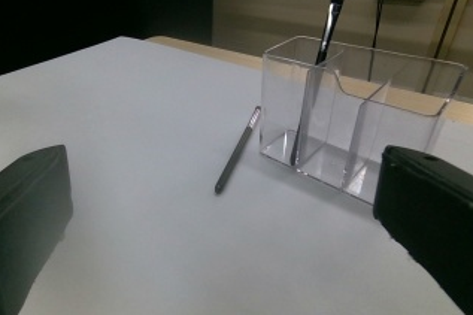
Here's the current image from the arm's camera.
The camera's distance to the black pen at <240, 145> comes out to 32.3 centimetres.
The organizer at <355, 103> has a width of 12.4 centimetres.
